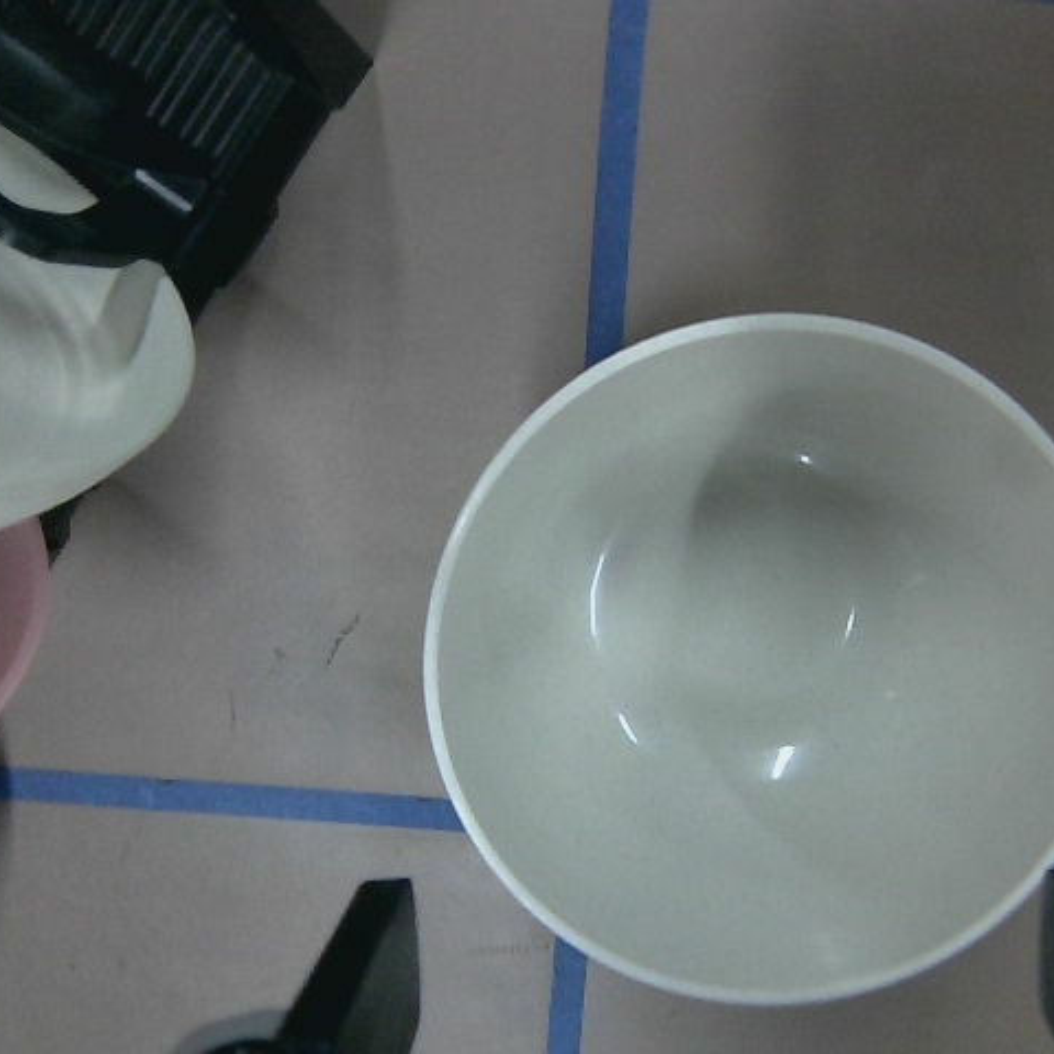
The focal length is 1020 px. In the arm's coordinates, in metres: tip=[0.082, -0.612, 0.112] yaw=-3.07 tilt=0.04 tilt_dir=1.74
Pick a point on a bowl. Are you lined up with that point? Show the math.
Bowl: pixel (776, 657)
Going straight down, the gripper lands at: (686, 675)
Gap right in the image ≈ 0.025 m
Gap up in the image ≈ 0.005 m
Image right, in the arm's axes = (cos(yaw), sin(yaw)) = (cos(-3.07), sin(-3.07)) = (-0.997, -0.072)
Image up, in the arm's axes = (-sin(yaw), cos(yaw)) = (0.072, -0.997)
Move = gap right * image right + gap up * image up = 0.025 * (-0.997, -0.072) + 0.005 * (0.072, -0.997) = (-0.025, -0.007) m
Goal = tip + move = (0.082, -0.612) + (-0.025, -0.007) = (0.057, -0.619) m
Distance to move = sqrt((-0.025)^2 + (-0.007)^2) = 0.026 m
Lined up (within 0.02 m)? 0.026 >= 0.02, so no
